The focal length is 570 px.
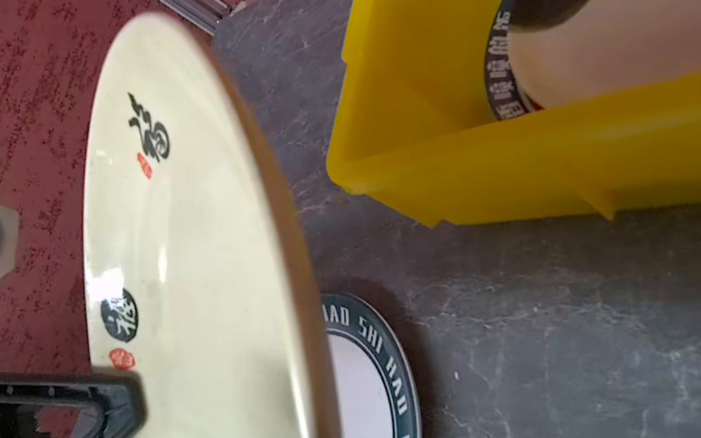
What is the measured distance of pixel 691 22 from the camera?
0.301m

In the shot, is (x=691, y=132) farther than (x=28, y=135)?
No

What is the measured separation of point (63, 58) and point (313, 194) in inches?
17.02

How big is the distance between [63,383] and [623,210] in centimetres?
26.3

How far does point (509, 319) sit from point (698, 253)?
8.7 centimetres

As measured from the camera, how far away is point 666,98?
0.670 ft

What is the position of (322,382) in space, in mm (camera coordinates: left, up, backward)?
(5, -24, -93)

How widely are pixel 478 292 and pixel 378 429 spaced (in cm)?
9.4

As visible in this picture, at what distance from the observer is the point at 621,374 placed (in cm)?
28.3

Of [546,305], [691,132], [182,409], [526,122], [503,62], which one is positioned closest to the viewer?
[182,409]

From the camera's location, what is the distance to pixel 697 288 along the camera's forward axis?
10.87 inches

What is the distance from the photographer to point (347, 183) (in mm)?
303

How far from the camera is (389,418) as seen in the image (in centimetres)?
34.4

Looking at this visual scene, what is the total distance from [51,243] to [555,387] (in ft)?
2.019

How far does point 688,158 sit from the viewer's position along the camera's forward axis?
0.806ft

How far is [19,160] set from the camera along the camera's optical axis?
0.648m

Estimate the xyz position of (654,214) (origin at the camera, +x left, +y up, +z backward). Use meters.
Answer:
(-0.135, 0.003, -0.297)

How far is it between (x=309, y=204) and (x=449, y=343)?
0.183m

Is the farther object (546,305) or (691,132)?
(546,305)

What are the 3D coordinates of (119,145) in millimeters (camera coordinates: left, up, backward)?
(72, 21, -165)

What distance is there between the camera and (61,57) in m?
0.680

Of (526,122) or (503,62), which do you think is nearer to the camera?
(526,122)

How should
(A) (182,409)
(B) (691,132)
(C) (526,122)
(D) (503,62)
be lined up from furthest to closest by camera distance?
(D) (503,62) → (C) (526,122) → (B) (691,132) → (A) (182,409)
